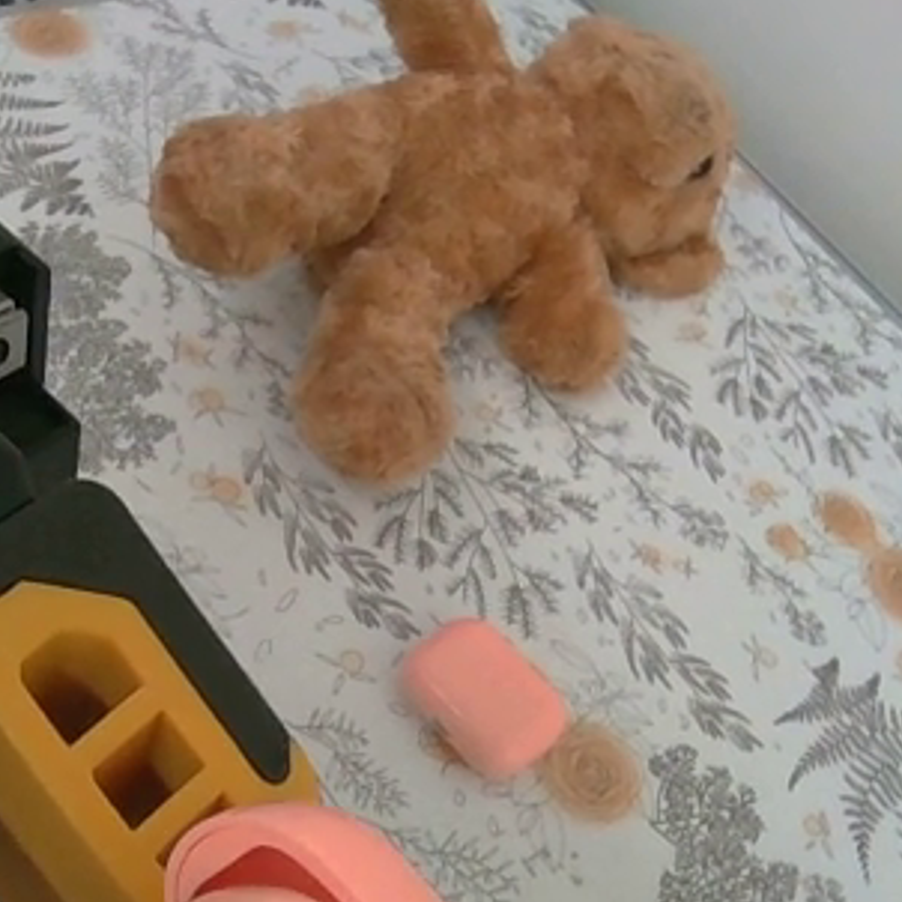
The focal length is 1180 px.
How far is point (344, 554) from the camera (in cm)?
47.5
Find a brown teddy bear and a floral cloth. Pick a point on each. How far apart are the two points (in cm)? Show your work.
Brown teddy bear: at (443, 189), depth ≈ 49.9 cm
Floral cloth: at (894, 822), depth ≈ 45.9 cm
Offset in the image plane ≈ 31.4 cm
Depth offset = 49.9 − 45.9 = 4.0 cm
Straight-line distance = √(offset in the image plane² + depth offset²) = √(31.4² + 4.0²) = 31.7 cm
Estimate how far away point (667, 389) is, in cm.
56.2
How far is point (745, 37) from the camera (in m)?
0.710
